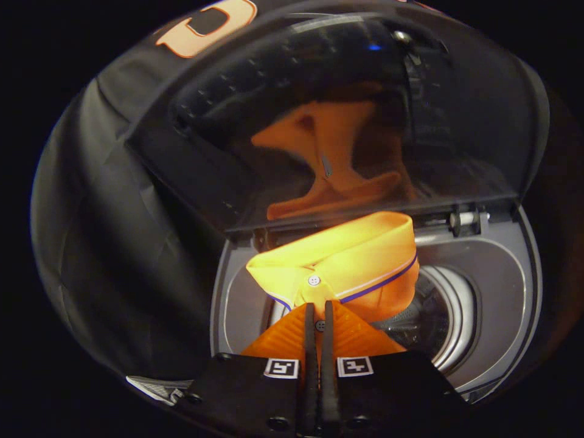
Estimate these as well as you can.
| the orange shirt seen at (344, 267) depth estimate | 14.1 cm |
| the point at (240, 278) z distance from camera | 23.0 cm |
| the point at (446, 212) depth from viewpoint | 13.6 cm |
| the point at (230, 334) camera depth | 19.2 cm |
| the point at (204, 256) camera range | 66.6 cm |
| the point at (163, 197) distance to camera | 53.1 cm |
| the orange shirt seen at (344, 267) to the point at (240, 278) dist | 14.4 cm |
